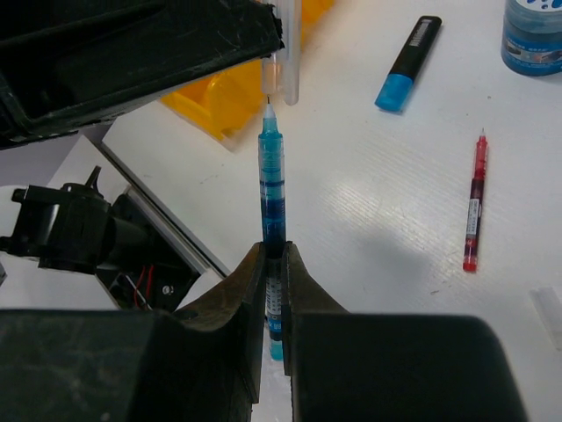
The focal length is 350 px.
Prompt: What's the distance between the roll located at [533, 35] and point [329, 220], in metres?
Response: Straight line: 0.218 metres.

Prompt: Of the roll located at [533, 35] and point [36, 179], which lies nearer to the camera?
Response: The roll located at [533, 35] is the nearer one.

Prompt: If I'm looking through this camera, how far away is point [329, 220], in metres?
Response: Estimated at 0.341 metres.

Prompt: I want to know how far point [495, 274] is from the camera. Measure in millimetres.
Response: Point [495, 274] sits about 262 millimetres away.

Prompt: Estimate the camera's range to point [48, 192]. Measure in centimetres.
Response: Estimated at 32.4 centimetres.

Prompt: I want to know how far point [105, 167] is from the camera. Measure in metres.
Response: I'd estimate 0.541 metres.

